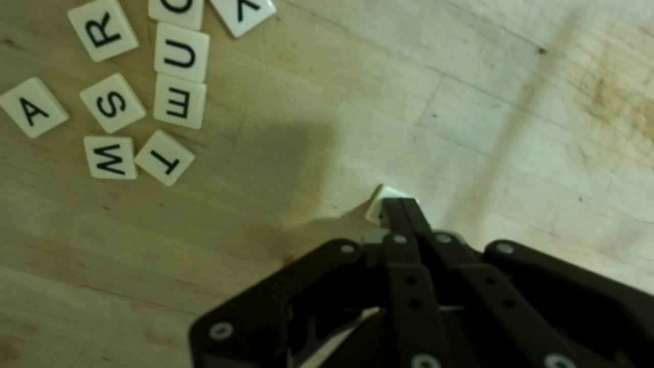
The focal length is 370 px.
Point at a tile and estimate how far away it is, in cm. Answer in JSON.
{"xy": [30, 104], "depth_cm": 14.8}
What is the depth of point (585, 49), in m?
0.148
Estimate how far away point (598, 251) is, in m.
0.187
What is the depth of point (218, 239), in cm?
17.9
